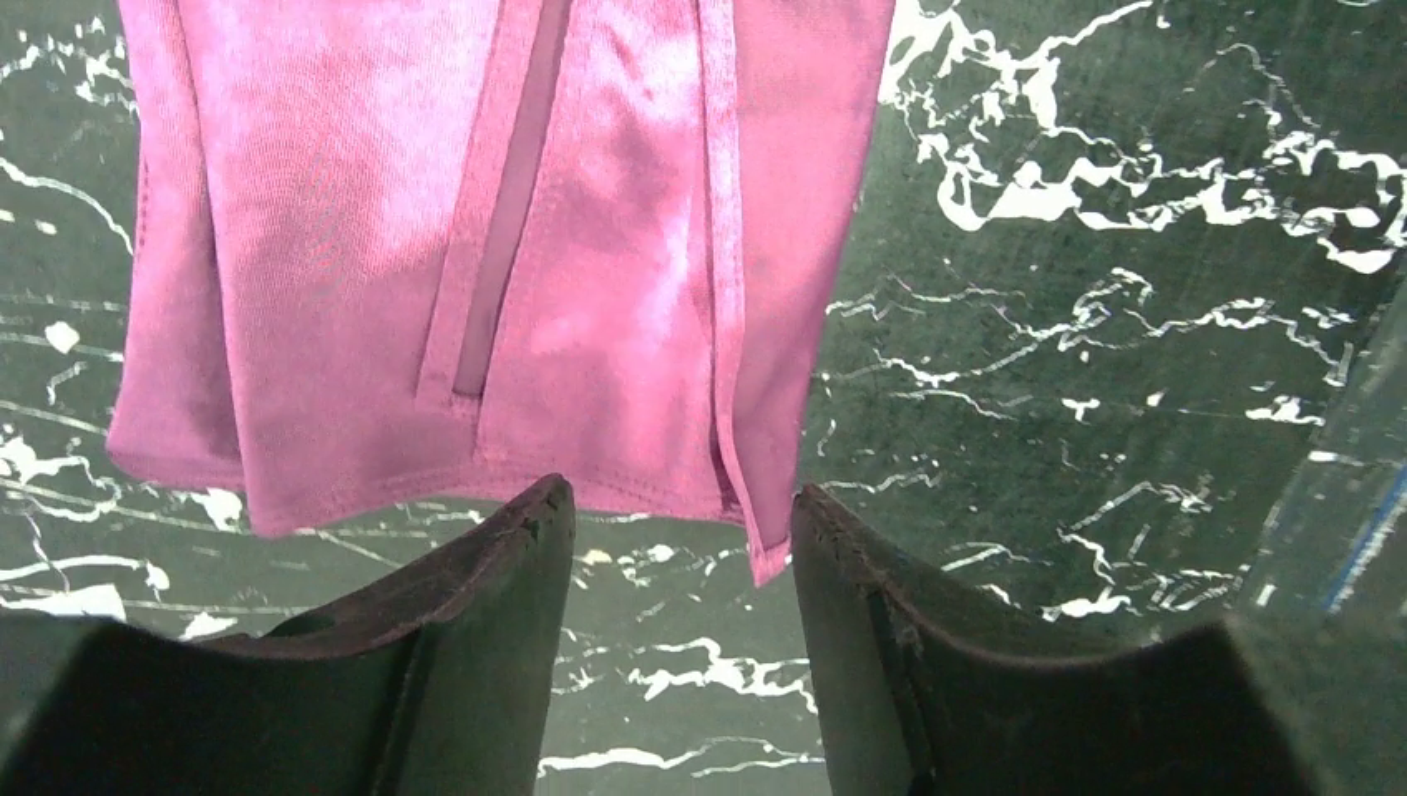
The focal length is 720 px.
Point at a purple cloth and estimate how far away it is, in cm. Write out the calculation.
Location: (481, 291)
Edge pixels: (132, 274), (829, 292)
Size in pixels = sqrt((829 - 132)**2 + (292 - 274)**2) = 697 px
True size ~ 17.7 cm
Distance = focal length * true size / size in pixels = 720 * 17.7 / 697 = 18.3 cm
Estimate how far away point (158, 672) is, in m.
0.039
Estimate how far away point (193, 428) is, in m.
0.175
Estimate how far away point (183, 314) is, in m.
0.168
